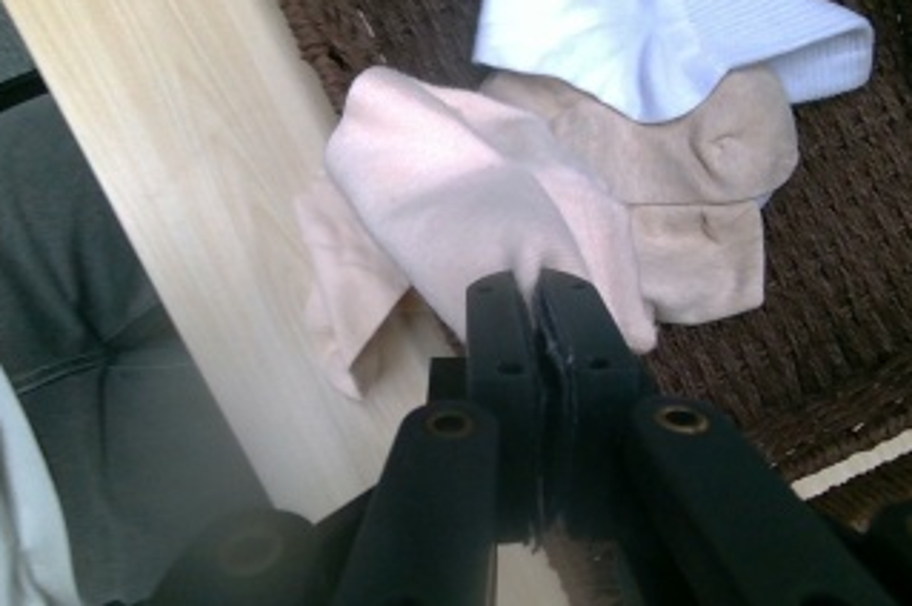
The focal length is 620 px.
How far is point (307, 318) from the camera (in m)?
0.34
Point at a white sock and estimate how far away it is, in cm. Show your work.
Location: (667, 21)
Endpoints: (478, 32), (873, 32)
Apparent size = 873 - 478 = 395 px
Physical size: about 17.8 cm
Depth = focal length * physical size / apparent size = 620 * 17.8 / 395 = 27.9 cm
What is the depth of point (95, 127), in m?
0.34
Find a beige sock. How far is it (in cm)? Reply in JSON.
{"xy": [710, 187], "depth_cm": 28.5}
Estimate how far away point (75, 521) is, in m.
0.43
